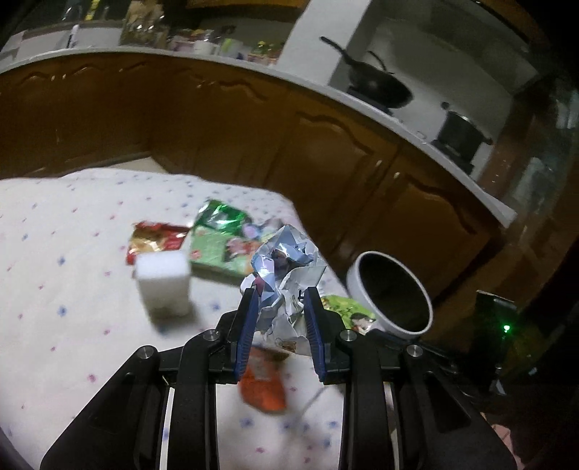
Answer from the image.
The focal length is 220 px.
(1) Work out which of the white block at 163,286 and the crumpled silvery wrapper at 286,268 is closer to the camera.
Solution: The crumpled silvery wrapper
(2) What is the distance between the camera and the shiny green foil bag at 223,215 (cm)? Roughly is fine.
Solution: Around 33 cm
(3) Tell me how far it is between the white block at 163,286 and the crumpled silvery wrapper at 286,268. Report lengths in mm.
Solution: Around 113 mm
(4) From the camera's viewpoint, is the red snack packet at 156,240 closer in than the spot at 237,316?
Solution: No
